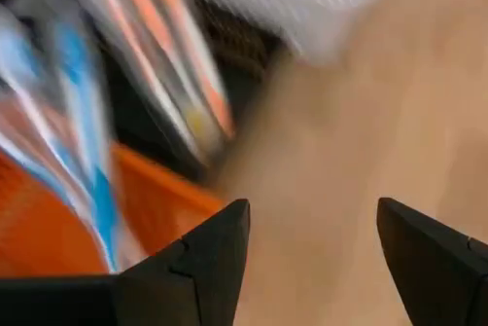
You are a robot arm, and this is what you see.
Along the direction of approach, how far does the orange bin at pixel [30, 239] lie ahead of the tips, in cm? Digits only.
8.4
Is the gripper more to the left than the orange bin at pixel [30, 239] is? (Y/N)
N
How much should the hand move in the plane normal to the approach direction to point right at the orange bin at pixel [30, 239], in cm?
left by 18.4 and down by 7.3
